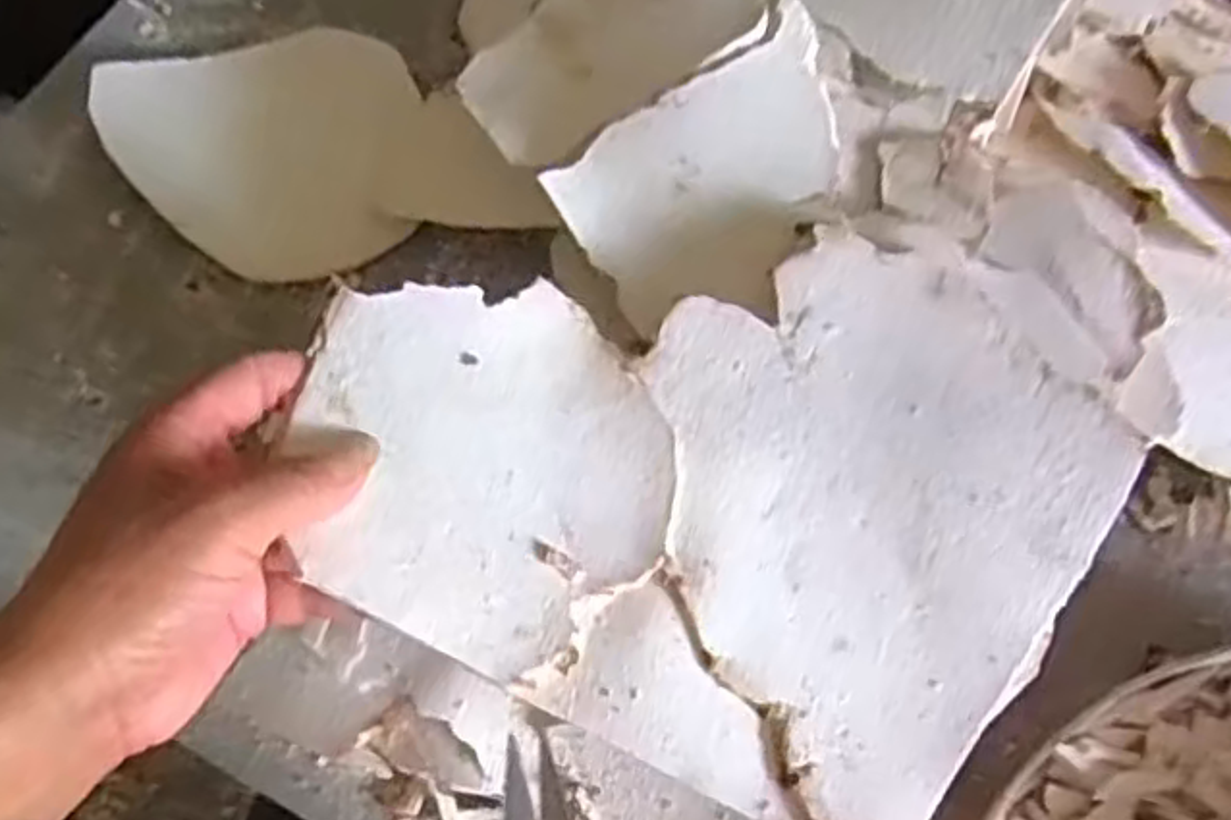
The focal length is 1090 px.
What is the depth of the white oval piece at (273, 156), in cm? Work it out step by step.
Endpoints: (88, 106), (419, 106)
Physical span ≈ 14.4 cm
Span in pixels = 419 - 88 = 331 px
Distance = focal length * physical span / span in pixels = 1090 * 14.4 / 331 = 47.4 cm
